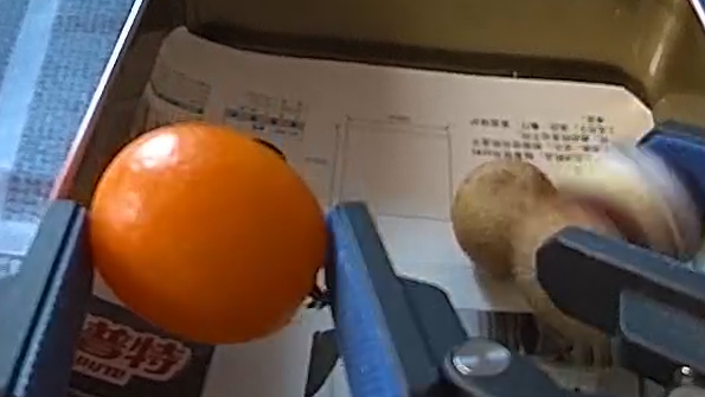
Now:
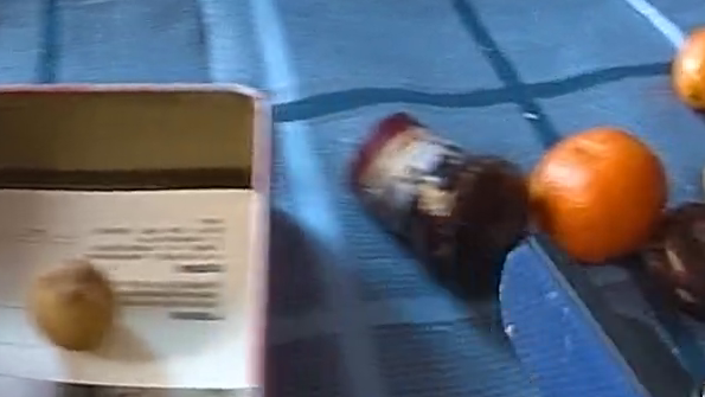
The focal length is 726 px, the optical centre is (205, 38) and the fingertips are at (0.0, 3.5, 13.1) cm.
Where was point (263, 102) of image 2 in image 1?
out of view
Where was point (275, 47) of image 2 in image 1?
out of view
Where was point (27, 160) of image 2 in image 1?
[378, 29]
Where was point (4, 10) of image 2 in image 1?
out of view
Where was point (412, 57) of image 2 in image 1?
out of view
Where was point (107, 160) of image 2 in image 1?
[476, 38]
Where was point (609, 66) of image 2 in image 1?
out of view
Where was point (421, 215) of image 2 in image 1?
out of view
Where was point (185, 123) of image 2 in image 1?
[569, 4]
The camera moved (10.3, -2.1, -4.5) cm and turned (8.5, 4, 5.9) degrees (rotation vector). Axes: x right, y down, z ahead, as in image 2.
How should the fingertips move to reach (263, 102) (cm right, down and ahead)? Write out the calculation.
In image 1: out of view, so can't triangulate
Depth ≈ 22.3 cm
Right of the camera = (x - centre x) × depth / focal length = (263 - 205) × 22.3 / 726 = 1.8 cm
Down from the camera = (y - centre y) × depth / focal length = (102 - 38) × 22.3 / 726 = 2.0 cm
From the fingertips = (right, down, depth) - fingertips = (1.8, 2.0, 22.3) - (0.0, 3.5, 13.1) = (1.8, -1.5, 9.2) cm
Is that point where the fingertips would close? no
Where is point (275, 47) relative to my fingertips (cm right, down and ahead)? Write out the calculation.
In image 1: out of view, so can't triangulate
Depth ≈ 31.9 cm
Right of the camera = (x - centre x) × depth / focal length = (275 - 205) × 31.9 / 726 = 3.1 cm
Down from the camera = (y - centre y) × depth / focal length = (47 - 38) × 31.9 / 726 = 0.4 cm
From the fingertips = (right, down, depth) - fingertips = (3.1, 0.4, 31.9) - (0.0, 3.5, 13.1) = (3.1, -3.1, 18.8) cm
Is that point where the fingertips would close? no
